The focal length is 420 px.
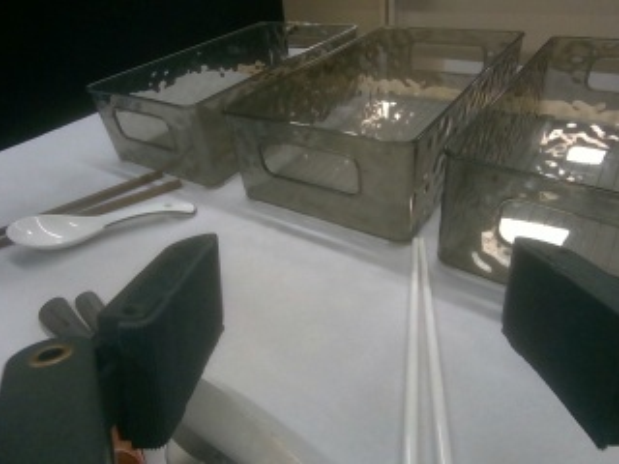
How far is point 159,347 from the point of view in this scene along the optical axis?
0.070 meters

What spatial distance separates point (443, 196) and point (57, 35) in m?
0.607

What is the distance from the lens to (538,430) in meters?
0.177

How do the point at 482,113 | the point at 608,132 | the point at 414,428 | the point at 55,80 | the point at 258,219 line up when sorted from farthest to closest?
the point at 55,80 → the point at 608,132 → the point at 258,219 → the point at 482,113 → the point at 414,428

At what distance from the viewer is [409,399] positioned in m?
0.196

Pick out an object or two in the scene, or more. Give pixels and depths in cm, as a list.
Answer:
- white chopsticks [412,356]: 21.5 cm

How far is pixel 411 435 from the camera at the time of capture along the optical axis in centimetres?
18.3

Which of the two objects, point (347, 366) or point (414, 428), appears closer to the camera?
point (414, 428)

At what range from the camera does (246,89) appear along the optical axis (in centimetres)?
36.5

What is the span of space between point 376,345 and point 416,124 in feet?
0.900

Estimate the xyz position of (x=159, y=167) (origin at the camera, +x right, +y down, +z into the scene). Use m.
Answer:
(-0.142, -0.062, 0.406)

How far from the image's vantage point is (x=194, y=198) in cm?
36.6

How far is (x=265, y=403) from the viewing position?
0.205 m

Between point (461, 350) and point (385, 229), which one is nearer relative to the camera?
point (461, 350)

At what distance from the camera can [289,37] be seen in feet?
1.815

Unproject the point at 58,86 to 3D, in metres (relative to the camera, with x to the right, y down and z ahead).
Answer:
(-0.354, -0.207, 0.604)

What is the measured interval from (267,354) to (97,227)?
18.6cm

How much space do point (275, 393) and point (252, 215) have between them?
0.525 feet
